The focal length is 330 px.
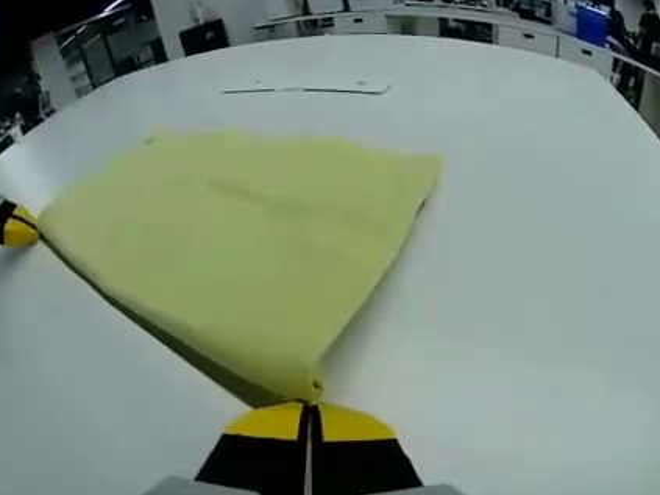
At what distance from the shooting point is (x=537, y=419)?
0.11 metres

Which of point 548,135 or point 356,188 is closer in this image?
point 356,188

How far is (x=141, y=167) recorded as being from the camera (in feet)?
1.06

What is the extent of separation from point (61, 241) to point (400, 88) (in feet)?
1.50

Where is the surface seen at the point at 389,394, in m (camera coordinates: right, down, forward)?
(0.026, 0.062, 0.130)

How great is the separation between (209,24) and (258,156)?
271.1cm

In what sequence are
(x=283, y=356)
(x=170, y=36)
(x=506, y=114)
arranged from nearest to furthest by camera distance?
(x=283, y=356), (x=506, y=114), (x=170, y=36)

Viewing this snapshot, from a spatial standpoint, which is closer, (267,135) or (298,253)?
(298,253)

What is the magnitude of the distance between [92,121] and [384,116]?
2.530 ft

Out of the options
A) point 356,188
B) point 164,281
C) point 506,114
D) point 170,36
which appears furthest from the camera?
point 170,36

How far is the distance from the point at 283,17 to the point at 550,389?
2828mm

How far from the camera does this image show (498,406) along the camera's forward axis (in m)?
0.12

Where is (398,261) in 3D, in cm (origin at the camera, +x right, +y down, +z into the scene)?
(3.9, 0.8, 18.4)

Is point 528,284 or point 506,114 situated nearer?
point 528,284

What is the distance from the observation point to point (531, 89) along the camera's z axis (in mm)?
397

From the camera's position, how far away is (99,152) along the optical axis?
0.44m

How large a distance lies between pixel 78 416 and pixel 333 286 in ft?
0.53

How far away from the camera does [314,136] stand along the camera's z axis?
316 millimetres

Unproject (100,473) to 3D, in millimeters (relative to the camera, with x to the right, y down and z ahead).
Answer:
(-109, 112, 103)

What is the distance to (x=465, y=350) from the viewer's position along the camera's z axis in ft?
0.45

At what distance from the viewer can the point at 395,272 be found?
0.18 m

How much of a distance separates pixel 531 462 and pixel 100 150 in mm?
634

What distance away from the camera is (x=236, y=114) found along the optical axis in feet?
1.37
